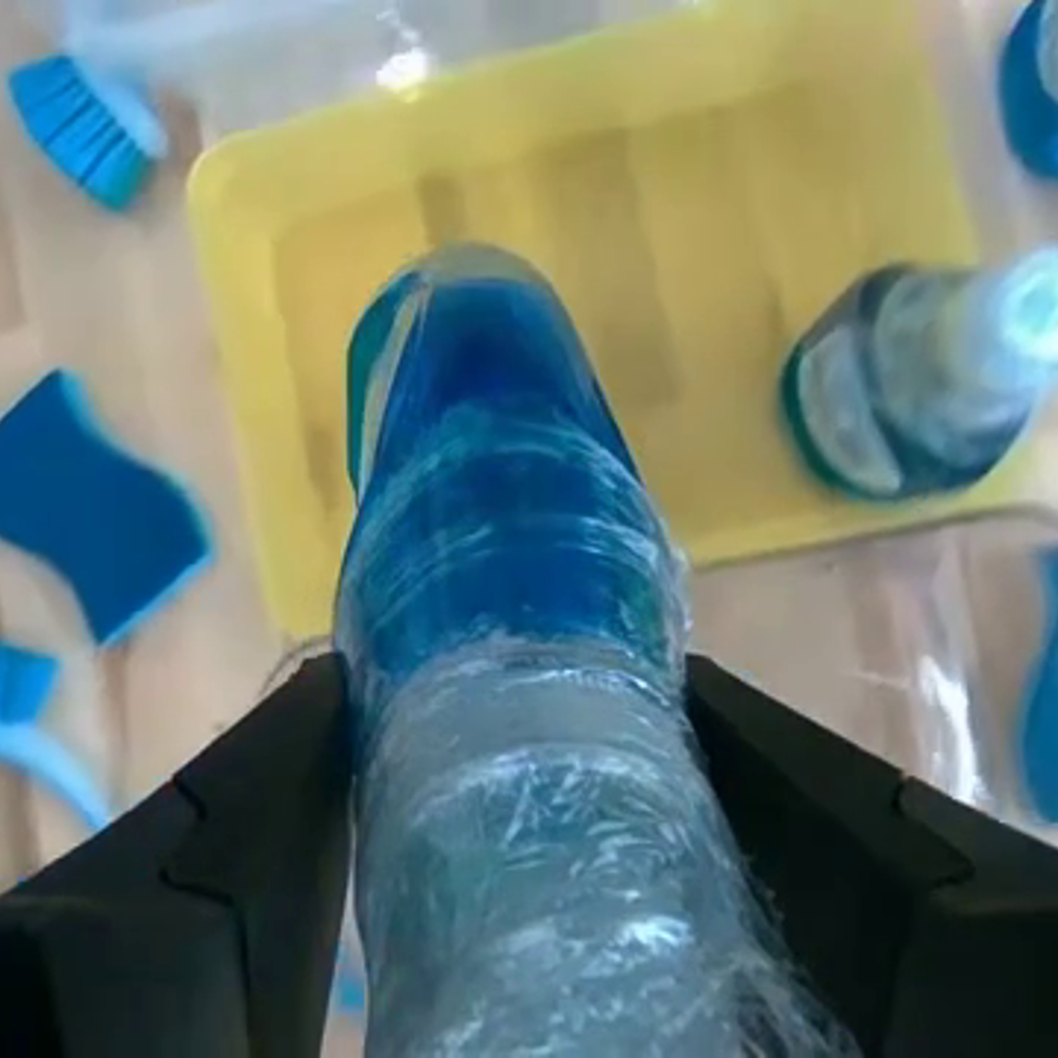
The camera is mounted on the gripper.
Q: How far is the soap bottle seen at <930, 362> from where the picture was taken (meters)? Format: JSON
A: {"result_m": 0.246}
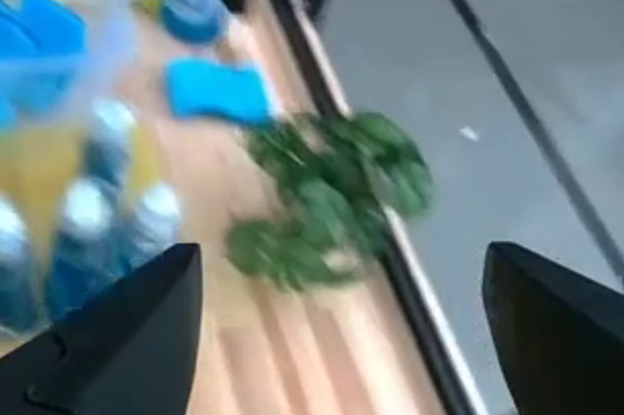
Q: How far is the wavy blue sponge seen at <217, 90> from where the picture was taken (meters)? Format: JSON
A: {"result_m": 0.711}
